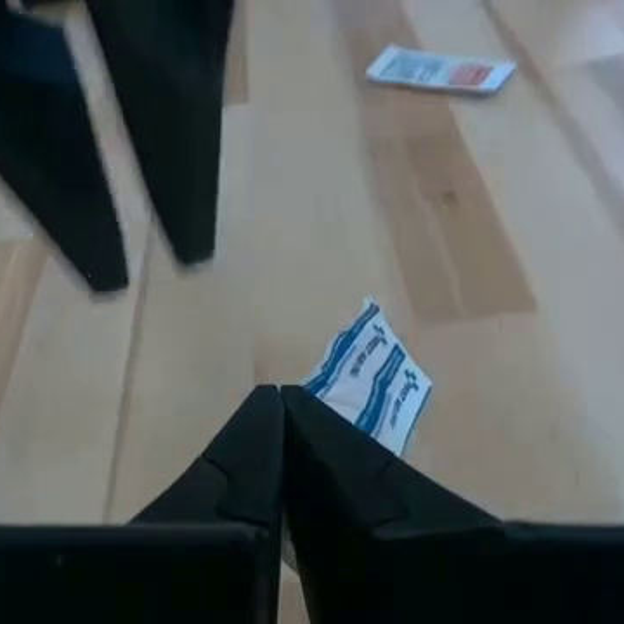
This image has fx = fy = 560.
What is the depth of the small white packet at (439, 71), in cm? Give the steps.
Actual span ~ 6.5 cm
Edge pixels: (374, 62), (504, 80)
Span in the image = sqrt((504 - 374)**2 + (80 - 62)**2) = 131 px
Distance = focal length * actual span / span in the image = 560 * 6.5 / 131 = 27.8 cm
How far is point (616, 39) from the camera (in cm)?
26.5
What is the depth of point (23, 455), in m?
0.182
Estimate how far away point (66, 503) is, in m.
0.168
